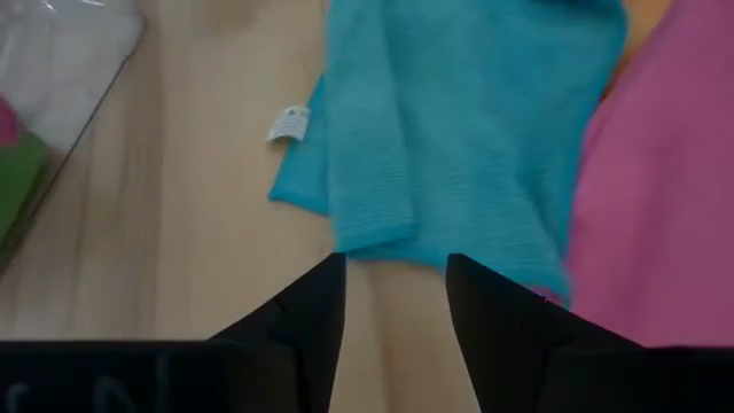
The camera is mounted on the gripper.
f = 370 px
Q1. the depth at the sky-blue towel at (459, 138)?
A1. That's 18.5 cm.

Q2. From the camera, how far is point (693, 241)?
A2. It's 13.6 cm away.

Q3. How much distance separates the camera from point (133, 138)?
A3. Maybe 22.8 cm.

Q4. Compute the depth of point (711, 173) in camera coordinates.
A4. The depth is 13.5 cm.

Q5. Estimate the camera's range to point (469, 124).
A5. Looks like 18.6 cm.

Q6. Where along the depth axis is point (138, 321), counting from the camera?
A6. Somewhere near 19.1 cm.

